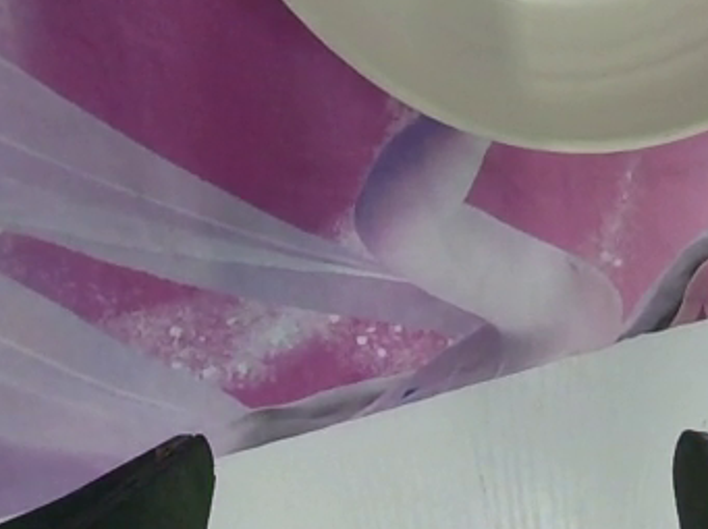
the plate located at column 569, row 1 L-R distance from jaws = right: 3 cm
tool tip to the plate along axis = 11 cm
